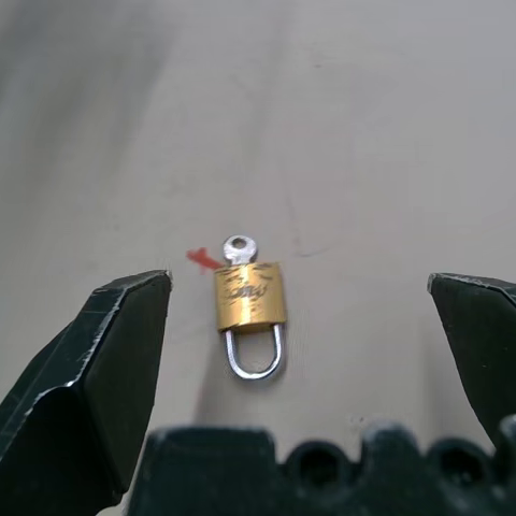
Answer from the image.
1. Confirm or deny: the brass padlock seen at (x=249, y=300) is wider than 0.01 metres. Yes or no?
Yes.
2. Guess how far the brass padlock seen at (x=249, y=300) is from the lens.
0.140 metres.
